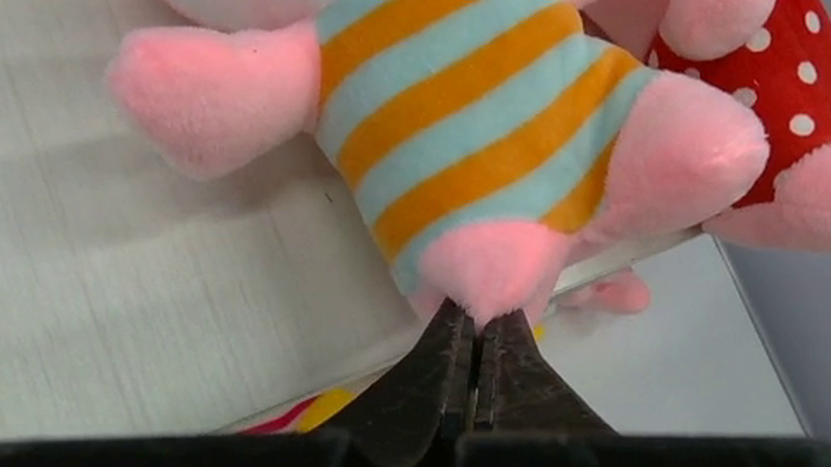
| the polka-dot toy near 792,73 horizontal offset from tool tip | Right 9.6 cm. |
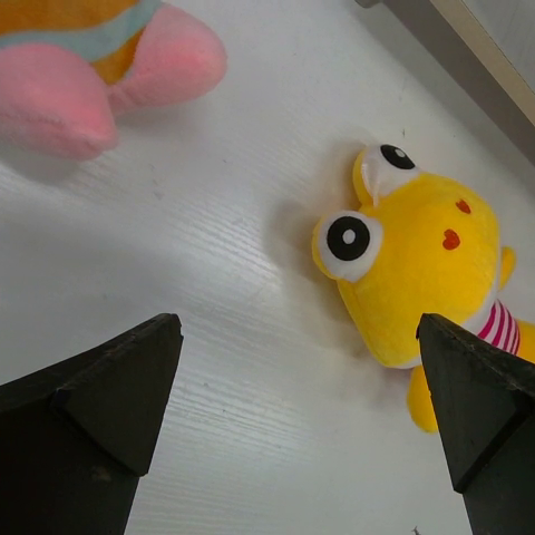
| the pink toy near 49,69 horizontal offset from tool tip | Left 7.1 cm. |
